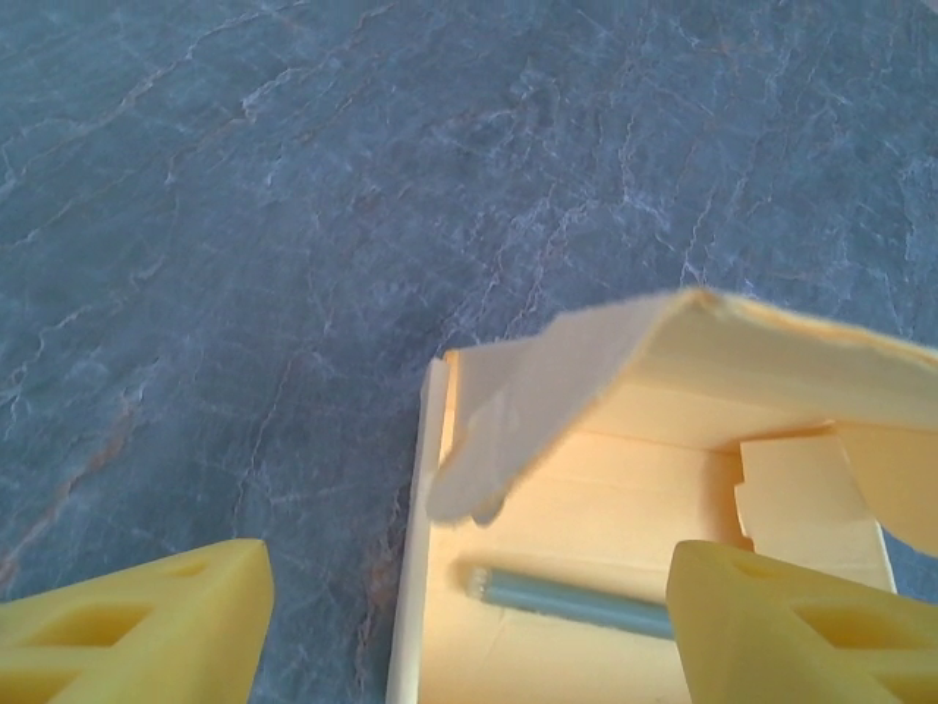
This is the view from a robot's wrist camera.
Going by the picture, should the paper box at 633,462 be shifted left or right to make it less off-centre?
Left.
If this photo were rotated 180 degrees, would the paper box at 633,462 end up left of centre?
Yes.
